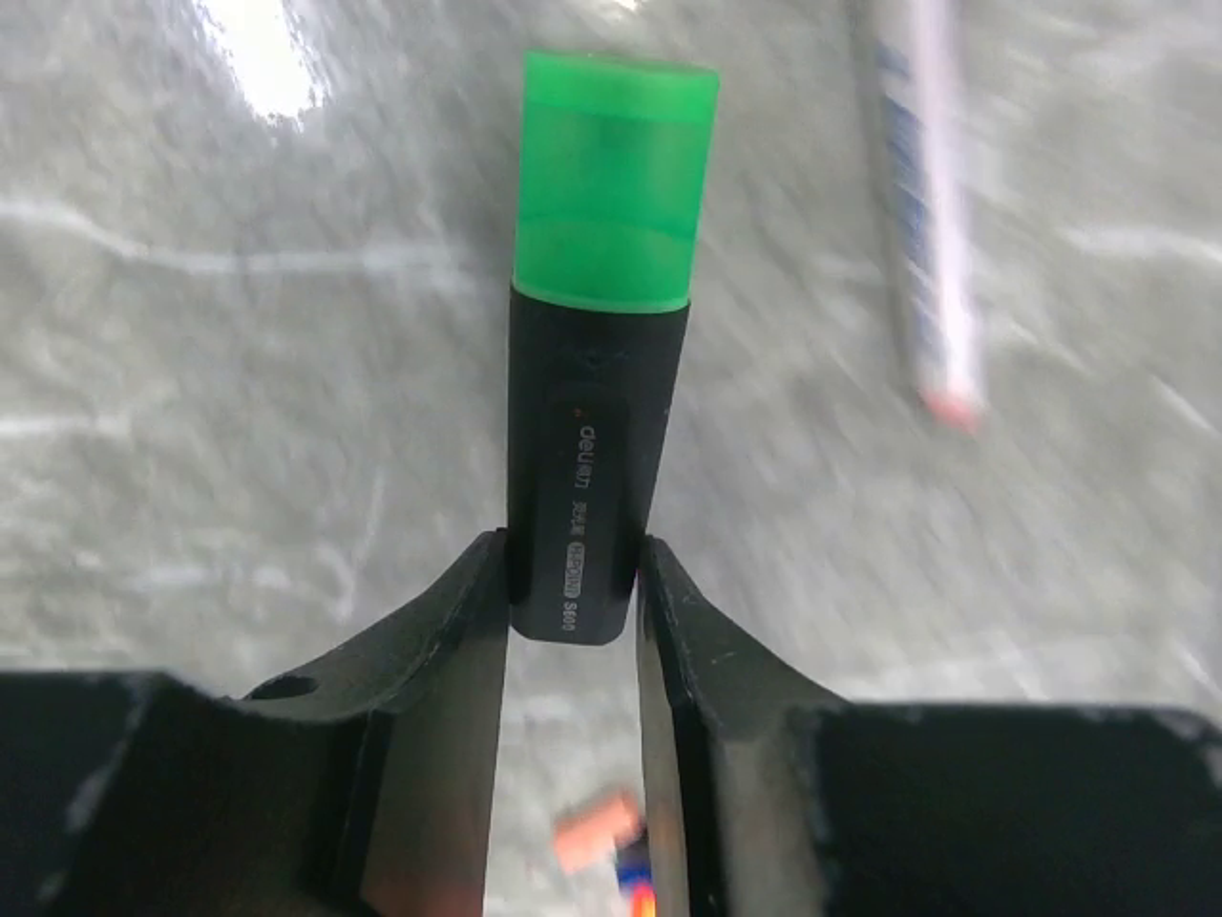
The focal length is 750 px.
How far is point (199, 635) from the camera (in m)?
0.188
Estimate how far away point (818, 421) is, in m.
0.175
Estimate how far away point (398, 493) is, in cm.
17.2
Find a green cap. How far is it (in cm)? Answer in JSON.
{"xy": [617, 132], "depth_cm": 9.2}
